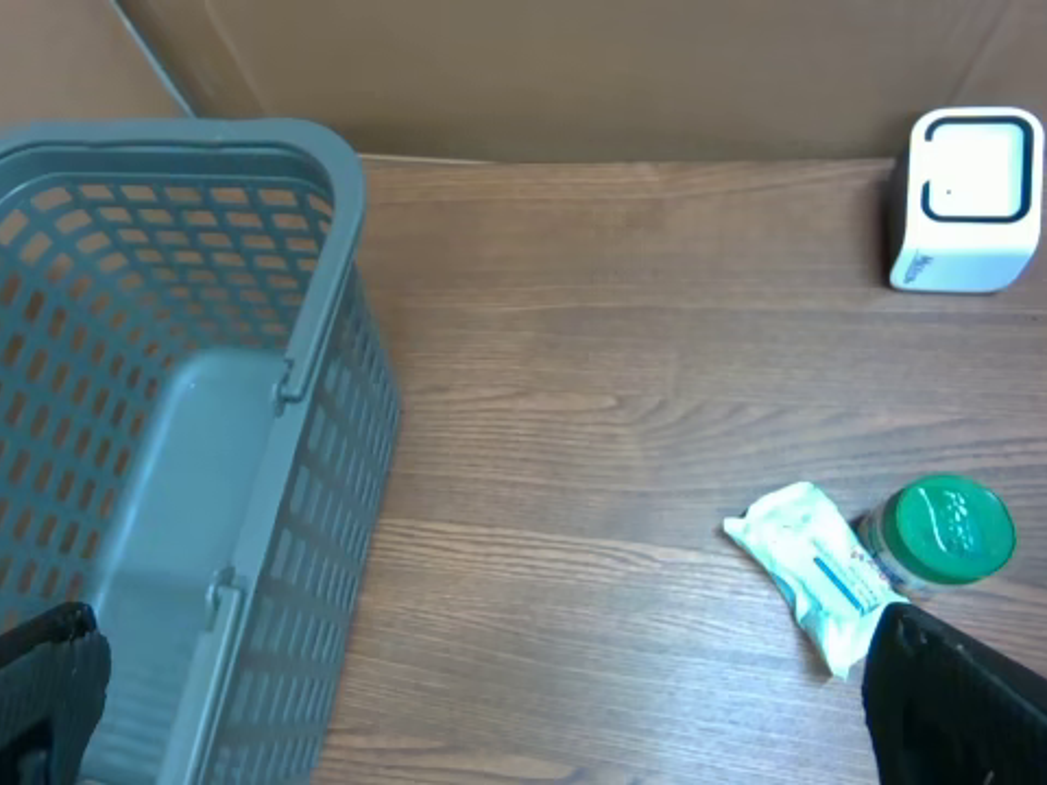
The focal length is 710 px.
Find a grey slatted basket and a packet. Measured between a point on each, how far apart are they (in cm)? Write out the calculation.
Grey slatted basket: pixel (97, 435), depth ≈ 59.0 cm
Packet: pixel (795, 535), depth ≈ 51.4 cm
Gap across the image ≈ 55.1 cm
Depth gap = 59.0 - 51.4 = 7.6 cm
Straight-line distance = √(gap across the image² + depth gap²) = √(55.1² + 7.6²) = 55.6 cm
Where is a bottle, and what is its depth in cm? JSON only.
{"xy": [936, 535], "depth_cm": 43.1}
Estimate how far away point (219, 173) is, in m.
0.443
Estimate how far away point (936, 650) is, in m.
0.081
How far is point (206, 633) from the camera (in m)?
0.296
